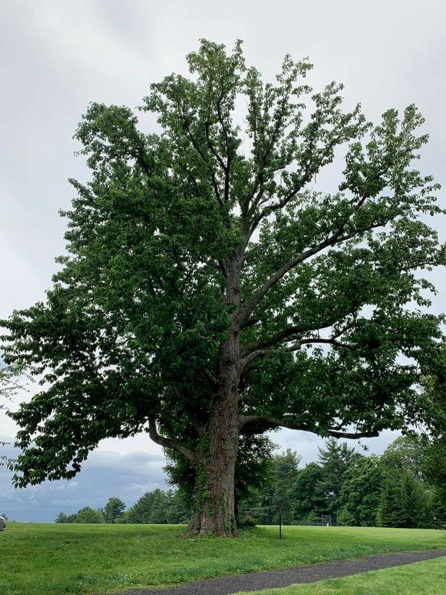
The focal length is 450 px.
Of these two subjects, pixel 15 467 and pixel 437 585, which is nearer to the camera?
pixel 437 585

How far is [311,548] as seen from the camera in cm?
1475

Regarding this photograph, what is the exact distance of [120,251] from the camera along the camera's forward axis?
50.0 ft

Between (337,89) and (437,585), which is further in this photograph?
(337,89)

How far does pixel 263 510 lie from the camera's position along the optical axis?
7419 centimetres

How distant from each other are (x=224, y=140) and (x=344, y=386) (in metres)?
12.2

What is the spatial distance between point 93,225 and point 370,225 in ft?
41.3

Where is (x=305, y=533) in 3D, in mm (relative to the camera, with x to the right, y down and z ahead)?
(5506, 15791, 30359)

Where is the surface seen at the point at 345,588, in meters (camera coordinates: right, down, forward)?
(2.05, 4.87, 7.61)

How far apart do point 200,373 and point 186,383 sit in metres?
0.68

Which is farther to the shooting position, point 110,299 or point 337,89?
point 337,89

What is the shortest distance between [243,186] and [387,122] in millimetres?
6943

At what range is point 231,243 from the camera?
679 inches

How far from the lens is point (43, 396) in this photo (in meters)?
18.1

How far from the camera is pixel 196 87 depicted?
19.6 m

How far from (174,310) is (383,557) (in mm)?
9968

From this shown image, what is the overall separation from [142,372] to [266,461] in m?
13.7

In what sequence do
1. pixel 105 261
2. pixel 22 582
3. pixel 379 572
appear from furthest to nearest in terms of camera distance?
1. pixel 105 261
2. pixel 379 572
3. pixel 22 582

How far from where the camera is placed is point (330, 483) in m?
77.1

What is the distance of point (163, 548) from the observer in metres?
12.9

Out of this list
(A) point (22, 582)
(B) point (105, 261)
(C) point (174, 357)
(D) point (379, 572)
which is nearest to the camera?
(A) point (22, 582)

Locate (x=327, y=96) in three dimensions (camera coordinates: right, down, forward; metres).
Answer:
(4.70, -9.04, 20.38)

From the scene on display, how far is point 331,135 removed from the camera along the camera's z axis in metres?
20.6
